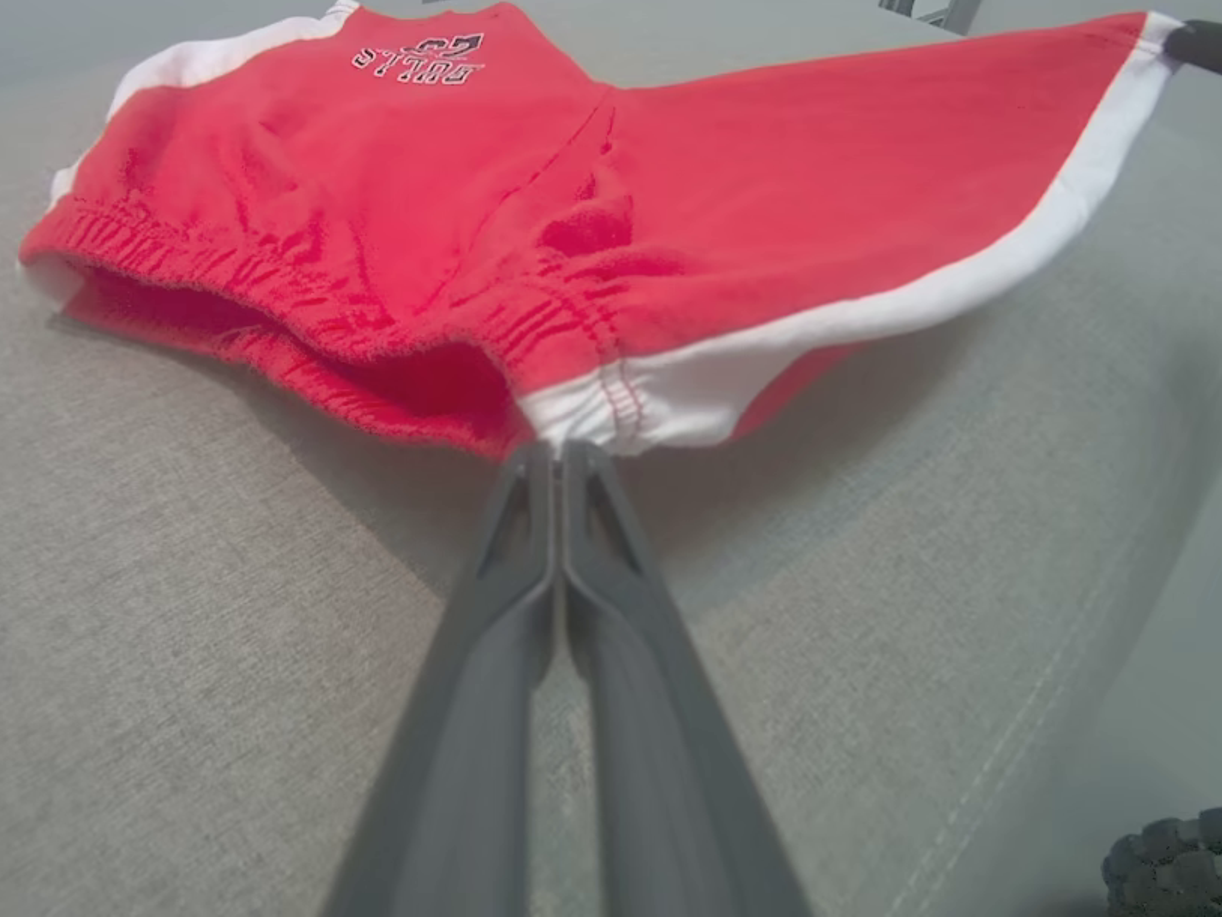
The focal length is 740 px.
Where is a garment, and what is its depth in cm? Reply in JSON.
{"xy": [450, 209], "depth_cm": 24.3}
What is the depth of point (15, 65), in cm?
54.2
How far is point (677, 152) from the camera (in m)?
0.275
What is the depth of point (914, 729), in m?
0.172
